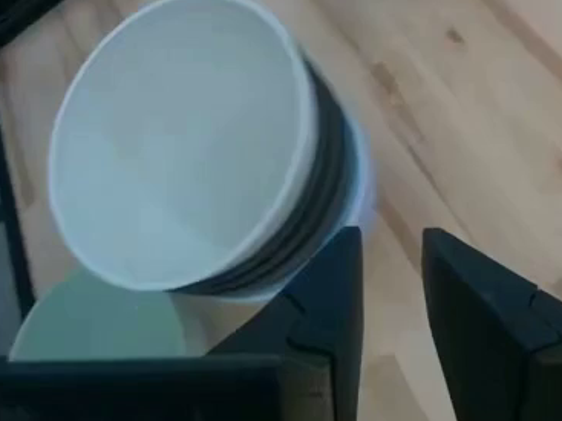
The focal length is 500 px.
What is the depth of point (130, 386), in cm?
3.4
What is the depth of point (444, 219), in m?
0.357
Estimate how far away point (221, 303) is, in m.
0.393
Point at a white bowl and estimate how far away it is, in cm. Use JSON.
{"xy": [186, 127], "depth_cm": 29.1}
